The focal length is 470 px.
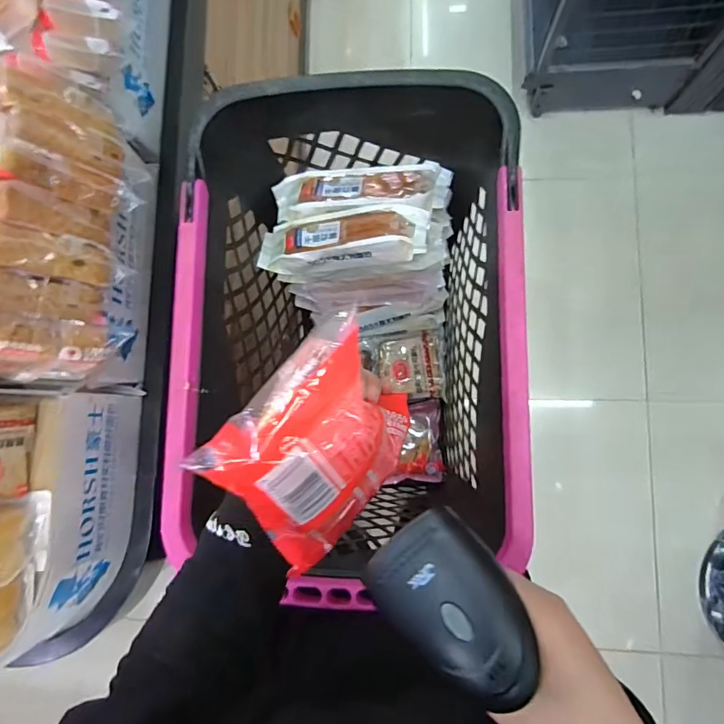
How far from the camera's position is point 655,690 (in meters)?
1.13

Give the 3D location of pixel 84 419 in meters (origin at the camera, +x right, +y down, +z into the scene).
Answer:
(-0.285, 0.059, 0.486)

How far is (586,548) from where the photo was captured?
4.087ft

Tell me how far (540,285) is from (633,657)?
974 millimetres

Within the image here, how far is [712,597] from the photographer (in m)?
1.17

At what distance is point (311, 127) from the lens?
61.3cm

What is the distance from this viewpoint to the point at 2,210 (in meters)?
0.39

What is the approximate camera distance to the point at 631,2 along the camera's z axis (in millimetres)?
1025

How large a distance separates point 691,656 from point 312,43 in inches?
78.07

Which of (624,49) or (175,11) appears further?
(624,49)

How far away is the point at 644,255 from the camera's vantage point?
49.41 inches

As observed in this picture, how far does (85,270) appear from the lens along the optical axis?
44.5cm

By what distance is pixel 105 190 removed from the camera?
1.455 ft

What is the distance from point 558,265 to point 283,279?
88.4 centimetres

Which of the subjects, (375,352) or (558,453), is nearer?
(375,352)

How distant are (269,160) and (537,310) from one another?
954 millimetres

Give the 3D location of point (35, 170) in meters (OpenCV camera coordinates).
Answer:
(-0.283, -0.165, 0.409)

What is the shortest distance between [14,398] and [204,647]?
388mm

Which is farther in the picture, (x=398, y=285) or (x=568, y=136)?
(x=568, y=136)

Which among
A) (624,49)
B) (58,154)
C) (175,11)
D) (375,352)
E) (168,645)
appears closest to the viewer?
(168,645)

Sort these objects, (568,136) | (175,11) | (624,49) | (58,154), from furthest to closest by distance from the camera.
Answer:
1. (568,136)
2. (624,49)
3. (175,11)
4. (58,154)

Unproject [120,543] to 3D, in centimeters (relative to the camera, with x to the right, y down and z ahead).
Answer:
(-28.4, 21.4, 55.6)

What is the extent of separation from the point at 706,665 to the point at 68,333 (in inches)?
58.38
